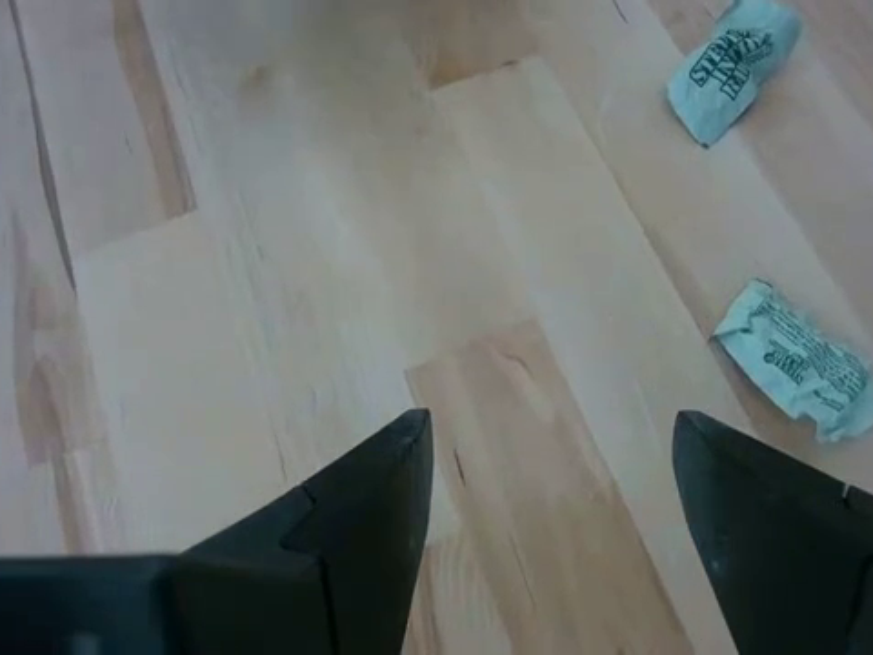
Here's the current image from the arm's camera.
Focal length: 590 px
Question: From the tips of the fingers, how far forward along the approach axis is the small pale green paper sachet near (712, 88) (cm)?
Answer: Depth-wise, along the approach, the small pale green paper sachet near (712, 88) lies in front of the fingers by 12 centimeters.

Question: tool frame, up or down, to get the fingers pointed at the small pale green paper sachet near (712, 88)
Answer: For pointing at the small pale green paper sachet near (712, 88), the required vertical shift in the gripper's frame is up.

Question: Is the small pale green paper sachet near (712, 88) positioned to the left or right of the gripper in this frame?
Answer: To grasp the small pale green paper sachet near (712, 88), the jaws have to slide right.

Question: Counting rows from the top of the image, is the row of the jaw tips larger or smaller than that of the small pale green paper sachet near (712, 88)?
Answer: The row number is larger for the jaw tips.

